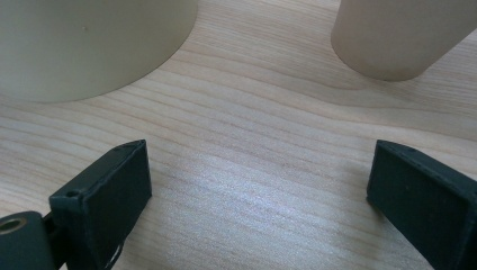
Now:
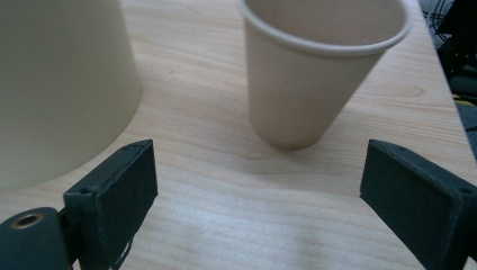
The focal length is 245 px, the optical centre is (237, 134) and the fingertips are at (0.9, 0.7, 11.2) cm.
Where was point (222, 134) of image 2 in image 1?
[299, 58]
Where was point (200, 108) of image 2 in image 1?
[270, 28]
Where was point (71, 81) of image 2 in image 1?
out of view
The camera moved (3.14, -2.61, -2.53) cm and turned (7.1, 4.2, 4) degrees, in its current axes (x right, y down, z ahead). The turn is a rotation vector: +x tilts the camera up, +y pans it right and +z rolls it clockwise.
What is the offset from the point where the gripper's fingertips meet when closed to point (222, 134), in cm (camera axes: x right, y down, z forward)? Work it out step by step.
Match in image 1: (299, 58)
Lens distortion: small
Without the rotation = (299, 58) rotated by (-7.1, -4.2, -4) degrees = (274, 88)
Disparity in x = 274 − 222 = 52 px
Pixels from centre = 274 − 237 = 37 px
Depth = (focal length × move right − pixels from centre × move ahead) ÷ disparity = (245 × 3.14 − 37 × (-2.53)) ÷ 52 = (769.3 − (-93.61)) ÷ 52 = 862.91 ÷ 52 = 16.6 cm
Right of the camera = (x − centre x) × depth ÷ focal length = (222 − 237) × 16.6 ÷ 245 = -1.0 cm
Down from the camera = (y − centre y) × depth ÷ focal length = (134 − 134) × 16.6 ÷ 245 = 0.0 cm
Offset = (right, down, depth) − fingertips = (-1.0, 0.0, 16.6) − (0.9, 0.7, 11.2) = (-1.9, -0.7, 5.4) cm
Would the fingertips close on that exact spot? no
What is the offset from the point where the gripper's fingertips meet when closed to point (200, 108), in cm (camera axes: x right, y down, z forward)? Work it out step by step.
Match in image 1: (270, 28)
Lens distortion: small
Without the rotation = (270, 28) rotated by (-7.1, -4.2, -4) degrees = (245, 62)
Disparity in y = 62 − 108 = -46 px
Pixels from centre = 62 − 134 = -72 px
Depth = (focal length × move down − pixels from centre × move ahead) ÷ disparity = (245 × (-2.61) − (-72) × (-2.53)) ÷ (-46) = (-639.45 − 182.16) ÷ (-46) = -821.61 ÷ (-46) = 17.9 cm
Right of the camera = (x − centre x) × depth ÷ focal length = (200 − 237) × 17.9 ÷ 245 = -2.7 cm
Down from the camera = (y − centre y) × depth ÷ focal length = (108 − 134) × 17.9 ÷ 245 = -1.9 cm
Offset = (right, down, depth) − fingertips = (-2.7, -1.9, 17.9) − (0.9, 0.7, 11.2) = (-3.6, -2.6, 6.7) cm
Would the fingertips close on that exact spot? no
